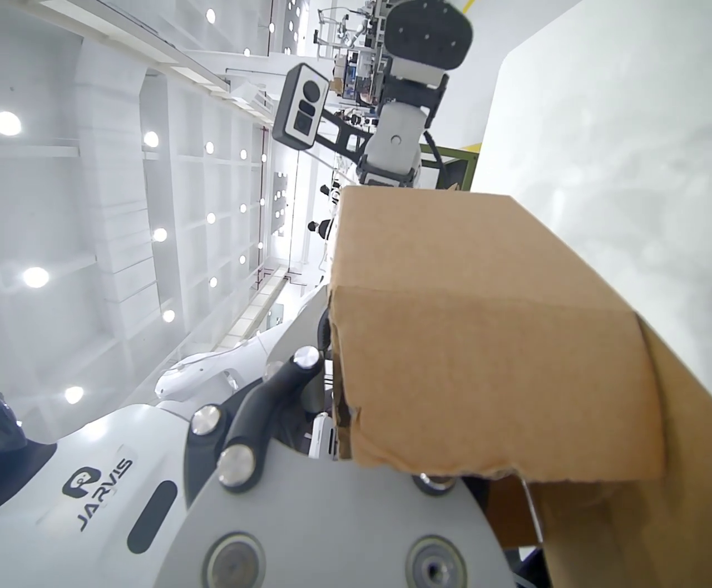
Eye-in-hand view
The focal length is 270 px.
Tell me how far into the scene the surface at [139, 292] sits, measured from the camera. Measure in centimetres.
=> 444cm.
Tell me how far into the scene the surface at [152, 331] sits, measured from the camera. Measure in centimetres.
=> 476cm.
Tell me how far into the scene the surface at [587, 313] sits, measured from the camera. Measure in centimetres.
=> 6cm.
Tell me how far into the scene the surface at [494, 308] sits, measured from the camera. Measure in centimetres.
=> 6cm.
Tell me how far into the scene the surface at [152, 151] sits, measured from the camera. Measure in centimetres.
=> 439cm.
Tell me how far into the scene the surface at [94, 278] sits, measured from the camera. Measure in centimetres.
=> 391cm.
